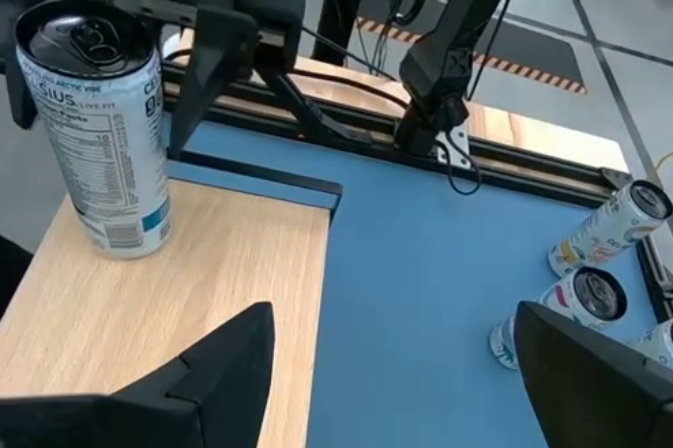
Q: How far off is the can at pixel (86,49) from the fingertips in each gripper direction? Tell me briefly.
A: 5.0 inches left, 2.7 inches up and 4.2 inches forward.
